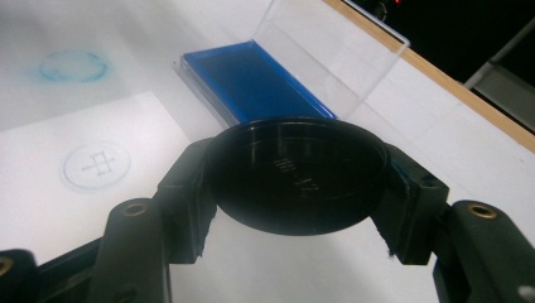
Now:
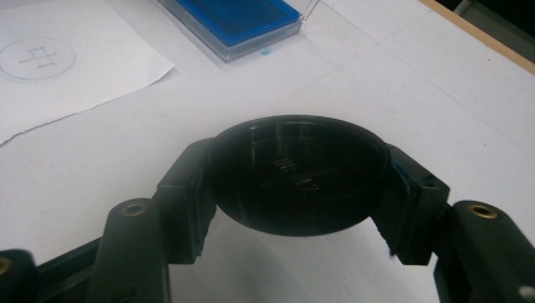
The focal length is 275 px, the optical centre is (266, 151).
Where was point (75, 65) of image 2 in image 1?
[129, 171]
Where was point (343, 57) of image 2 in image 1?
hidden
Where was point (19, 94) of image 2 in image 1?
[79, 205]
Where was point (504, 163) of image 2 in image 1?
out of view
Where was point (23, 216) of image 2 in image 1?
out of view
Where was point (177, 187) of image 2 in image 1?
on the gripper
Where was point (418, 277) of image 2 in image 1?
out of view
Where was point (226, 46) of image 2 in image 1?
hidden
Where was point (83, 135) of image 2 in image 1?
hidden
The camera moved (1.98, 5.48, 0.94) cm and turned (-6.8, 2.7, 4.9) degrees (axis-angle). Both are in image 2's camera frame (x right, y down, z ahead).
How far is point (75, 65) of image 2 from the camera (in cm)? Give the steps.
Match in image 1: (129, 171)
Lens distortion: small
Corrected for the turn = (129, 171) rotated by (6.8, -2.7, -4.9) degrees = (114, 151)
Disparity in y = 151 - 65 = 86 px
Pixels from centre = 151 - 151 = 0 px
Depth = (focal length * move down - pixels from centre * move ahead) / disparity = (275 * 5.48 - 0 * 0.94) / 86 = (1507 - 0) / 86 = 1507 / 86 = 17.5 cm
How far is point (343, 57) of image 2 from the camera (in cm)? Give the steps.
Match in image 1: hidden, so can't triangulate
Estimated depth ~ 24.7 cm
